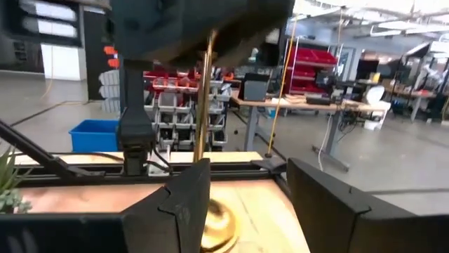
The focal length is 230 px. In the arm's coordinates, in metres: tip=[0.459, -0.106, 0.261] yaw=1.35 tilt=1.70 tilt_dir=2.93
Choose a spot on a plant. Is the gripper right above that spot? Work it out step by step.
Plant: at (11, 203)
Going straight down, the gripper lands at: (247, 166)
Gap right in the image ≈ -0.333 m
Gap up in the image ≈ 0.218 m (measured parallel to the ground, though from here the point appears below the landing spot)
Image right, in the arm's axes = (cos(yaw), sin(yaw)) = (cos(1.35), sin(1.35)) = (0.219, 0.976)
Image up, in the arm's axes = (-sin(yaw), cos(yaw)) = (-0.976, 0.219)
Move = gap right × image right + gap up × image up = -0.333 × (0.219, 0.976) + 0.218 × (-0.976, 0.219) = (-0.286, -0.277) m
Target = tip + move = (0.459, -0.106) + (-0.286, -0.277) = (0.173, -0.383) m
Length of the move = √((-0.286)² + (-0.277)²) = 0.398 m
Lined up (within 0.02 m)? 0.398 ≥ 0.02, so no
